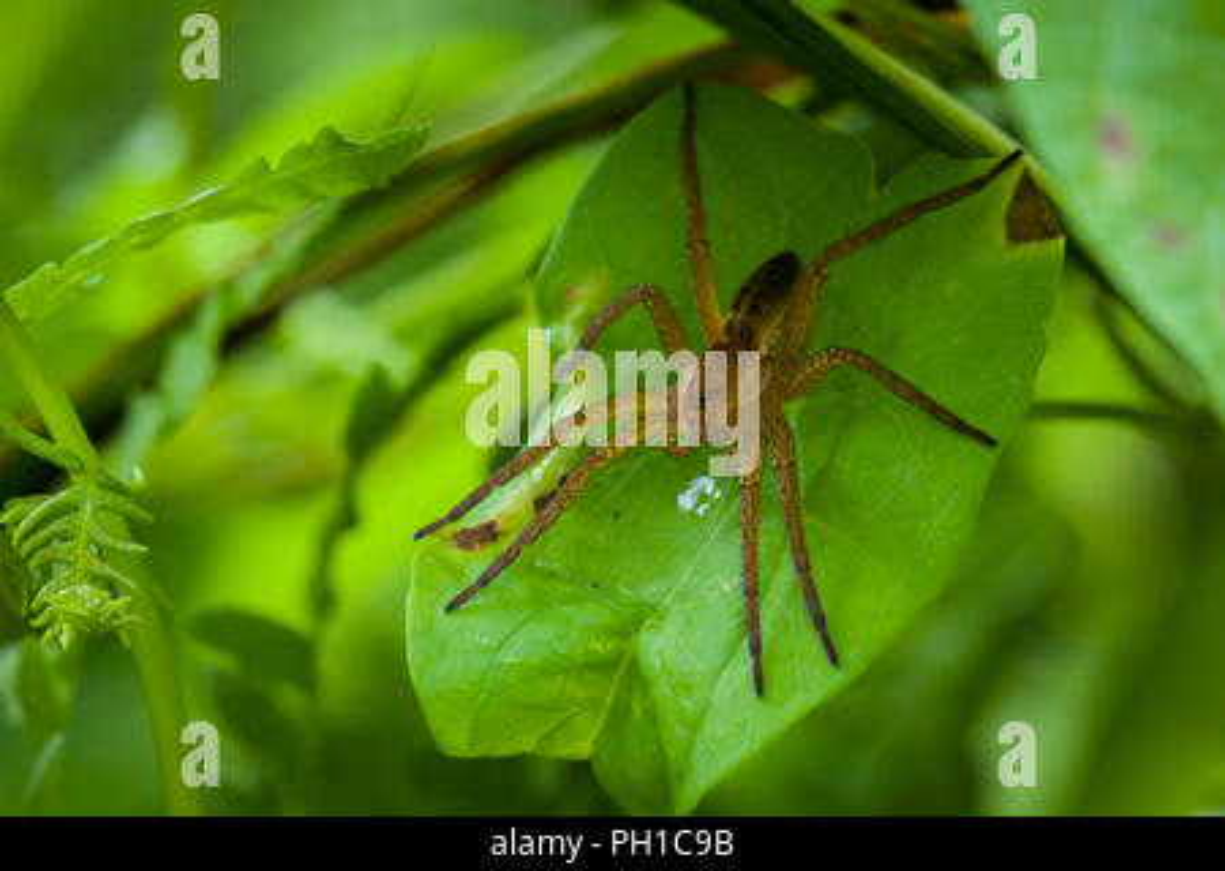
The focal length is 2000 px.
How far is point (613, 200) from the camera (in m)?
0.178
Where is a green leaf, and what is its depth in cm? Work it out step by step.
Pixel: (676, 529)
Opposite edges: (562, 752), (937, 159)
Apparent span = √((937 - 562)² + (752 - 159)²) = 702 px
True span ≈ 5.8 cm
Distance = focal length × true span / apparent span = 2000 × 5.8 / 702 = 16.5 cm
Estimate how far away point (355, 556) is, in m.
0.251
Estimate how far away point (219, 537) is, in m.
0.265
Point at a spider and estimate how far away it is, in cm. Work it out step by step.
Pixel: (779, 385)
Opposite edges: (453, 608), (1008, 156)
Apparent span = √((1008 - 453)² + (608 - 156)²) = 716 px
True span ≈ 6.4 cm
Distance = focal length × true span / apparent span = 2000 × 6.4 / 716 = 17.9 cm
